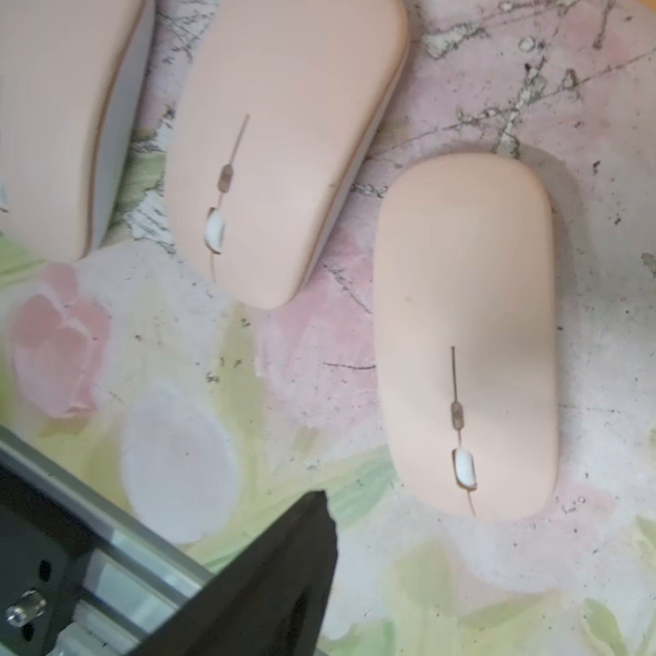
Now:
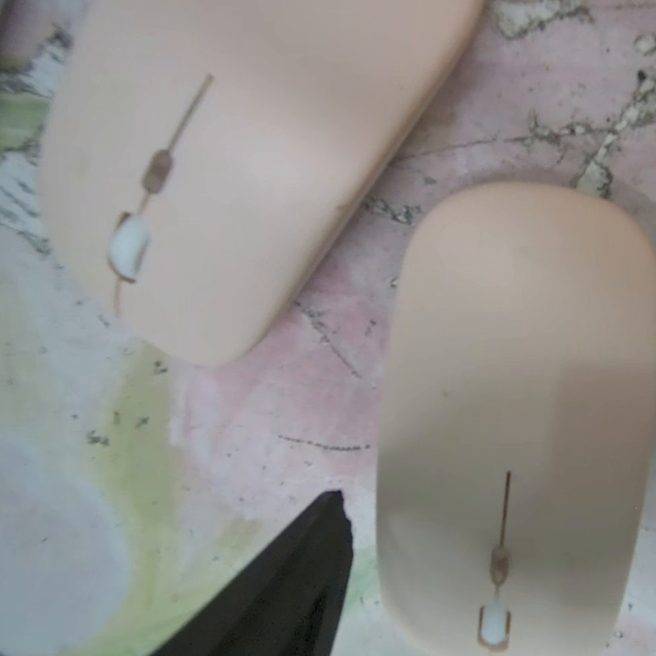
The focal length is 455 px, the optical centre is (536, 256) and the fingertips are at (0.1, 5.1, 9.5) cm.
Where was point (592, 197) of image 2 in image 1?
[506, 158]
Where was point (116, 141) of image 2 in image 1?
[201, 164]
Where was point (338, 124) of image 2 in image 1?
[322, 131]
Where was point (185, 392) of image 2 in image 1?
[262, 338]
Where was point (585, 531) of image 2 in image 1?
[512, 387]
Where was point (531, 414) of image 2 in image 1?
[464, 307]
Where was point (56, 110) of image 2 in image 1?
[170, 157]
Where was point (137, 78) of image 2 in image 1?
[210, 125]
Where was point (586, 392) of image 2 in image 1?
[500, 289]
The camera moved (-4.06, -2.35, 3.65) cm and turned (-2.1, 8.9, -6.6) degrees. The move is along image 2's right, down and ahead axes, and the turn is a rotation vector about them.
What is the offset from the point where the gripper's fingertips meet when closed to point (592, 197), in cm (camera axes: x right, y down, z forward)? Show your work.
Same point in image 1: (506, 158)
Lens distortion: small
Corrected for the turn = (506, 158) rotated by (2.1, -8.9, 6.6) degrees = (446, 131)
Parallax in x = 446 - 592 = -146 px
Pixels from centre = 446 - 536 = -90 px
Depth = (focal length × move right - pixels from centre × move ahead) / parallax = (455 × (-4.06) - (-90) × 3.65) / (-146) = (-1847.3 - (-328.5)) / (-146) = -1518.8 / (-146) = 10.4 cm
Right of the camera = (x - centre x) × depth / focal length = (592 - 536) × 10.4 / 455 = 1.3 cm
Down from the camera = (y - centre y) × depth / focal length = (197 - 256) × 10.4 / 455 = -1.3 cm
Offset = (right, down, depth) - fingertips = (1.3, -1.3, 10.4) - (0.1, 5.1, 9.5) = (1.2, -6.4, 0.9) cm
If I closed now, would that point be between the fingertips? no
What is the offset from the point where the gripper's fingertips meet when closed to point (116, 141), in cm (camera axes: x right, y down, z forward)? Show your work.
Same point in image 1: (201, 164)
Lens distortion: small
Corrected for the turn = (201, 164) rotated by (2.1, -8.9, 6.6) degrees = (89, 84)
Parallax in y = 84 - 141 = -57 px
Pixels from centre = 84 - 256 = -172 px
Depth = (focal length × move down - pixels from centre × move ahead) / parallax = (455 × (-2.35) - (-172) × 3.65) / (-57) = (-1069.25 - (-627.8)) / (-57) = -441.45 / (-57) = 7.7 cm
Right of the camera ≈ -7.2 cm
Down from the camera ≈ -1.8 cm
Offset = (right, down, depth) - fingertips = (-7.2, -1.8, 7.7) - (0.1, 5.1, 9.5) = (-7.3, -6.9, -1.8) cm
If I closed now, would that point be between the fingertips? no
